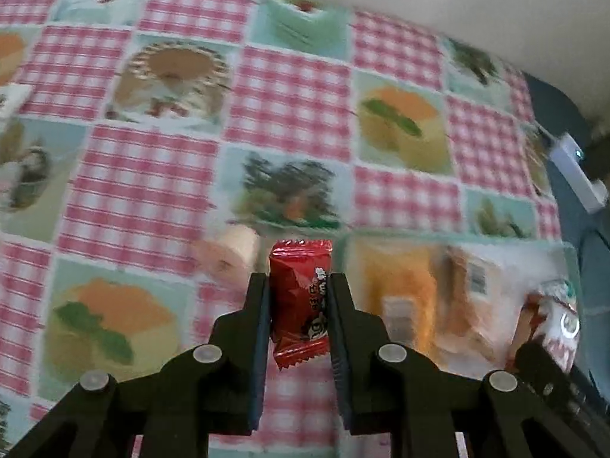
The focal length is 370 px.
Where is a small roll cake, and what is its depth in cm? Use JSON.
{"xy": [230, 251], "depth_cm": 24.3}
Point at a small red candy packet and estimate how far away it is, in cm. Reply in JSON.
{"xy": [298, 297], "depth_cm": 11.0}
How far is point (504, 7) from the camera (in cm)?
41.4
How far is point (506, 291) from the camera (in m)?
0.321
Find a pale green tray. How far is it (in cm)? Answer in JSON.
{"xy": [566, 254], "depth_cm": 33.9}
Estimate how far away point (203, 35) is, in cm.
36.8
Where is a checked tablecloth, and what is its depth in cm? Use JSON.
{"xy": [152, 162], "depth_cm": 30.1}
